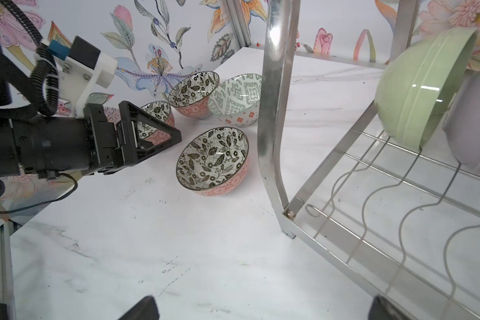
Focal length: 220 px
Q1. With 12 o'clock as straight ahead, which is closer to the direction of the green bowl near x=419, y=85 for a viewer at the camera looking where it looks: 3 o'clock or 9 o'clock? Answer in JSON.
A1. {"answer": "3 o'clock"}

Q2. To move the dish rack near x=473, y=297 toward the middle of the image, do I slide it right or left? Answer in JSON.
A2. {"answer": "left"}

